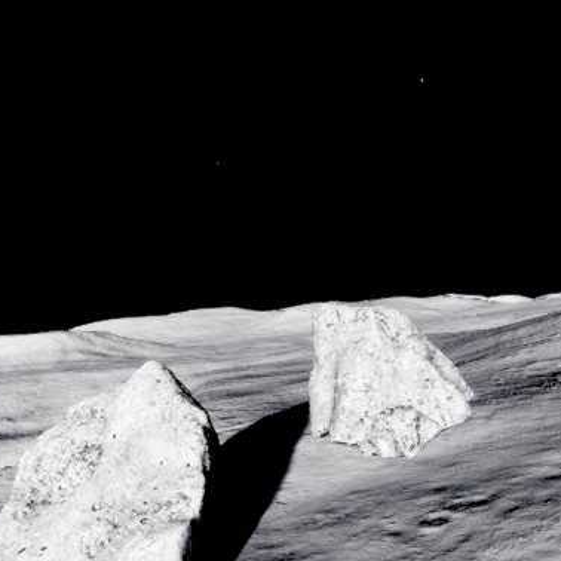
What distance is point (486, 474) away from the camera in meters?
13.7

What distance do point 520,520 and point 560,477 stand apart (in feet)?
7.87

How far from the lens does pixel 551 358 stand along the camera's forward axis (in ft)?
97.9

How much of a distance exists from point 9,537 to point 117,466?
266 cm

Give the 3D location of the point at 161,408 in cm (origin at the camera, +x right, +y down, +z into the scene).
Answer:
(-344, 375, 1459)

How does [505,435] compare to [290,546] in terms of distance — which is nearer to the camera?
[290,546]

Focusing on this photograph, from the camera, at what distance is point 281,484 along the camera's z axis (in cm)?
1893

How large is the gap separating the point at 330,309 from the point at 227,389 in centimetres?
4308

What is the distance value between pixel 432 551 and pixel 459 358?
35.6m

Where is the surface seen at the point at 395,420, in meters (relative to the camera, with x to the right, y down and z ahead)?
(4.28, 5.12, 17.64)

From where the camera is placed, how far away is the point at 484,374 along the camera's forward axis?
3025 centimetres

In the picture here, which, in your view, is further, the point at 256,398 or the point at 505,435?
the point at 256,398

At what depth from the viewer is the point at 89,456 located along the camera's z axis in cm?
1391

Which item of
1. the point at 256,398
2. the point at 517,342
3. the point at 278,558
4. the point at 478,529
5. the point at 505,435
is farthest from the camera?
the point at 256,398

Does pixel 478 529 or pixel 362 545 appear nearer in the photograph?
pixel 478 529

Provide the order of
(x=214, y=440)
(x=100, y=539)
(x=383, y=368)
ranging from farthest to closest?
(x=383, y=368) → (x=214, y=440) → (x=100, y=539)

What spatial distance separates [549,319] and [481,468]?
48.3m

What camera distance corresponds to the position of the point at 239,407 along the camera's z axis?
4215cm

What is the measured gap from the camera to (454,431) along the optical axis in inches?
749

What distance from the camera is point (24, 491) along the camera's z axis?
13600mm

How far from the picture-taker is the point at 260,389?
56166 millimetres

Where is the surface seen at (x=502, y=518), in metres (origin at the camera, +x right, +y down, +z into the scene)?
(5.03, 5.34, 10.84)

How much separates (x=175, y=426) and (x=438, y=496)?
756 centimetres
